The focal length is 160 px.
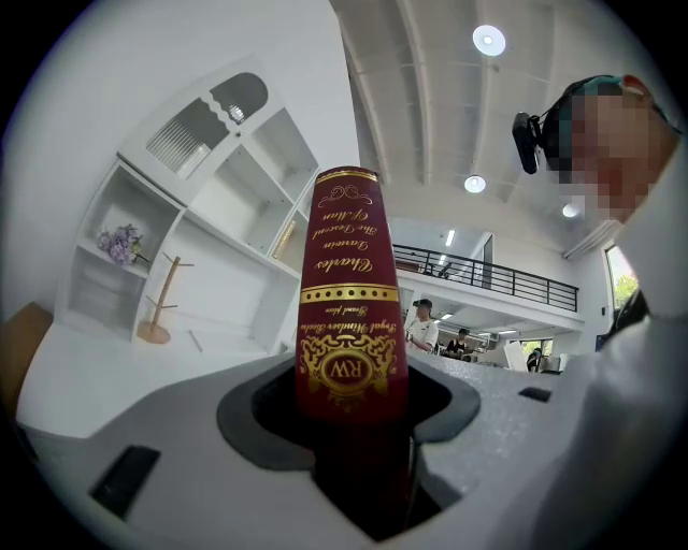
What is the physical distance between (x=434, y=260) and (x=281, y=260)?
4.64 metres

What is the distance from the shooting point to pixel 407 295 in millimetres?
4336

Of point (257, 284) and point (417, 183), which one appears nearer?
point (257, 284)

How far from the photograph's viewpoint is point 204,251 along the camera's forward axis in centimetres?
63.6

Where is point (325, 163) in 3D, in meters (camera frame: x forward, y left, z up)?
(1.233, 0.177, 0.950)

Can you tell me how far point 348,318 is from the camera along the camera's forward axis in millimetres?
76

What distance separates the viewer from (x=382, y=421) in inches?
2.44

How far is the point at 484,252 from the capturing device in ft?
14.56

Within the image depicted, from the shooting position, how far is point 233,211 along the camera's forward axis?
28.24 inches

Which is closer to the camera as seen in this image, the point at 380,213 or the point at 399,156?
the point at 380,213

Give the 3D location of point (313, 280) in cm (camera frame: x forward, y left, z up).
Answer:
(8.7, 1.8, -0.4)

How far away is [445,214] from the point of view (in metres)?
4.79

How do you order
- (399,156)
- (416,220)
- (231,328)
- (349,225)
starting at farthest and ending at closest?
(416,220)
(399,156)
(231,328)
(349,225)

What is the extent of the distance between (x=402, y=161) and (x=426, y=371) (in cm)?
565.5

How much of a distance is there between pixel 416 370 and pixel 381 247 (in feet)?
0.23

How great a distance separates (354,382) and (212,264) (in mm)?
918

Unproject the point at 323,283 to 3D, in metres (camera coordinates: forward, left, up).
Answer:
(0.084, 0.012, -0.005)

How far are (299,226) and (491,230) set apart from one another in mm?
6051

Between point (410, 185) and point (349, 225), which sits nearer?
point (349, 225)

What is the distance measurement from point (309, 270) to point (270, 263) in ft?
2.65

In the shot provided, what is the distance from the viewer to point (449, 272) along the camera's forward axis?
4.30 metres

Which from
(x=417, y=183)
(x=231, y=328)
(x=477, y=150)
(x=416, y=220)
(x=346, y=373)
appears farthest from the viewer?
(x=416, y=220)

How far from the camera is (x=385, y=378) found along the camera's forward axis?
0.07m
